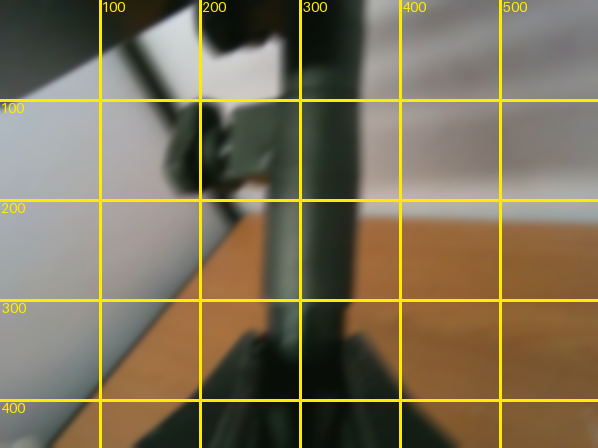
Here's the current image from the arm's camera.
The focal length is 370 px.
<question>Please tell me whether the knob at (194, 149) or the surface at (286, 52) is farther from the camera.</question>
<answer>the knob at (194, 149)</answer>
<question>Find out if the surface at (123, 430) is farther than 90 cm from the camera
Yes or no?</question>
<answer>no</answer>
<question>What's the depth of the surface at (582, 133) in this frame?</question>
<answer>41.6 cm</answer>
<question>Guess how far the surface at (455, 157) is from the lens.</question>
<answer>51.0 cm</answer>
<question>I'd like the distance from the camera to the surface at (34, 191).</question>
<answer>56.3 cm</answer>
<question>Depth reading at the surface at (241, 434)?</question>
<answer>5.4 cm</answer>
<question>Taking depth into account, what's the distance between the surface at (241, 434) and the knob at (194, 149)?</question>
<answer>9.0 cm</answer>
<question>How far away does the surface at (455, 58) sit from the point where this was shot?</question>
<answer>42.5 cm</answer>
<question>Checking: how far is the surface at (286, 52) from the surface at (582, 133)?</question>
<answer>46.7 cm</answer>
